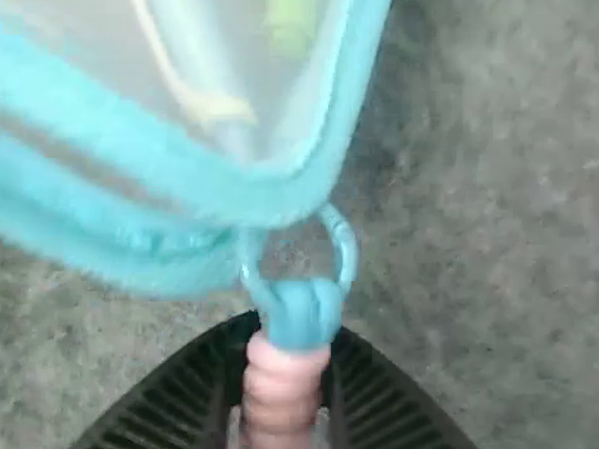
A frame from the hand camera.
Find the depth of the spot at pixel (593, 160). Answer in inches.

Approximately 8 inches.

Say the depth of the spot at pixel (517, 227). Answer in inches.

The camera is 8 inches from the spot at pixel (517, 227).

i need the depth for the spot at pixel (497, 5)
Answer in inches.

8 inches or so.

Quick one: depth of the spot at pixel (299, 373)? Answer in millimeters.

About 111 millimeters.

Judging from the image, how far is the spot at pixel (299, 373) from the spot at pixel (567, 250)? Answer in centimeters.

I get 12 centimeters.

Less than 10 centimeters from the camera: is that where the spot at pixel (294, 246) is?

no

